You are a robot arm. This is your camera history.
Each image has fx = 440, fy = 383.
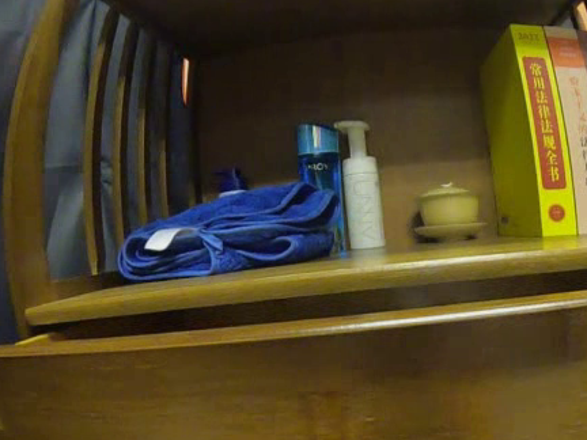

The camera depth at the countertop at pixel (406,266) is 253mm.
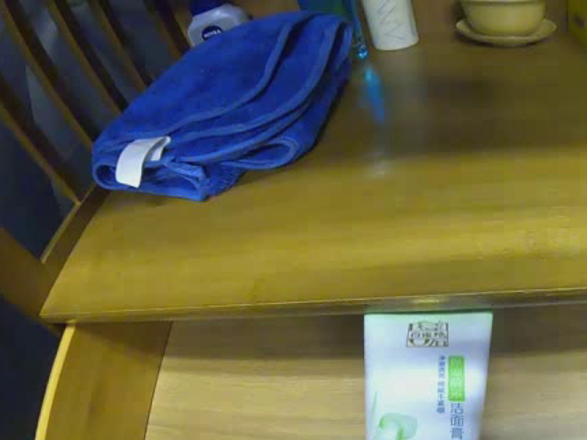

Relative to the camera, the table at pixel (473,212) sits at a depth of 220mm.
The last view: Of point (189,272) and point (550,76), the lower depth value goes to point (189,272).
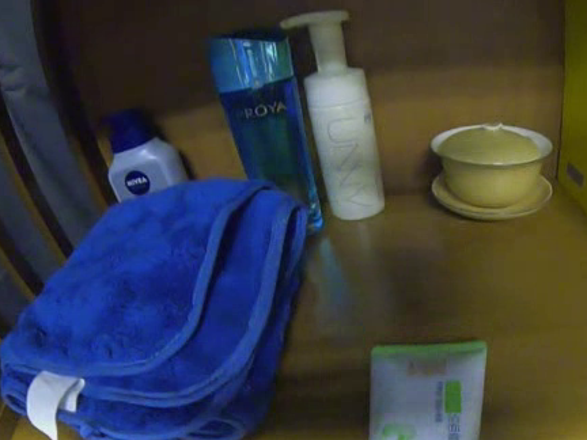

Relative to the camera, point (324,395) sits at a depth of 221mm.
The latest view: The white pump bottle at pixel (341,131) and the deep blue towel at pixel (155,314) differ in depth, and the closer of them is the deep blue towel.
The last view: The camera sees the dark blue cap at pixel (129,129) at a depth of 380mm.
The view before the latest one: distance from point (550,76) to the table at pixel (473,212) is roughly 202mm
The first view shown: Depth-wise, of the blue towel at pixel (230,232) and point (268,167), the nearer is the blue towel at pixel (230,232).
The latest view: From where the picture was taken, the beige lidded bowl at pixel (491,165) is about 292mm away.
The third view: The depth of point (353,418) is 201mm.
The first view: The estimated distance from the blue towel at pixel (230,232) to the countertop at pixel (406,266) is 180mm.
